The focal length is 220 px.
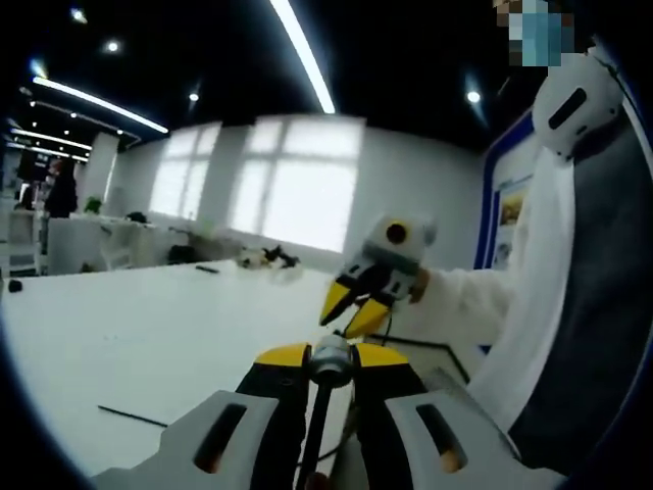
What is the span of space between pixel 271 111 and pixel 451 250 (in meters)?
3.113

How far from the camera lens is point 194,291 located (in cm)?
85.0

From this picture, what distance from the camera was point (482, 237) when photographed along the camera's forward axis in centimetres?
201.6

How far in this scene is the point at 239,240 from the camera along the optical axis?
2705mm

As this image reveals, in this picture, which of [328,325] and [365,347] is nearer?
[365,347]

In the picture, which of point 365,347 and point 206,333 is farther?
point 206,333

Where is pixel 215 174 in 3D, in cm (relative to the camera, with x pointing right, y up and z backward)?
(-173.8, 109.9, -284.2)

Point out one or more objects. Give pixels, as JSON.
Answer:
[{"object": "cable gland", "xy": [332, 359]}]

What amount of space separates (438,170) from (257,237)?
7.981ft

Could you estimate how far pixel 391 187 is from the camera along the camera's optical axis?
2406 mm

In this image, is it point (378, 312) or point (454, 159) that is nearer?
point (378, 312)

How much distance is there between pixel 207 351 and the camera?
0.470 meters

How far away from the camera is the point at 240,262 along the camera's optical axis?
1.617 metres

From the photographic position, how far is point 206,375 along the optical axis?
379 mm

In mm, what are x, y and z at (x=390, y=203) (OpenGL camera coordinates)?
(703, 492, -2408)

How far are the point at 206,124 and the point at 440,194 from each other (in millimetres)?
3868

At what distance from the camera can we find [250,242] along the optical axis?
2.716 m

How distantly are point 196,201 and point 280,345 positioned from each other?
317.1 cm
